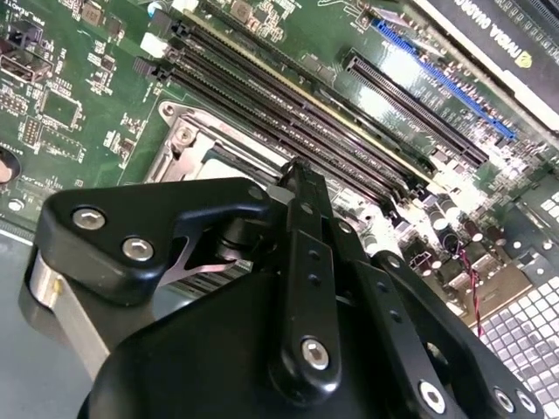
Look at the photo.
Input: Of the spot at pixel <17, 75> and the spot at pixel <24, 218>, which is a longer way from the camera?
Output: The spot at pixel <24, 218> is further away.
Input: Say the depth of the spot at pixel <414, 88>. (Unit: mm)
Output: It's about 166 mm away.
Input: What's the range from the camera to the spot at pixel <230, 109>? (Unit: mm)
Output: Around 169 mm.
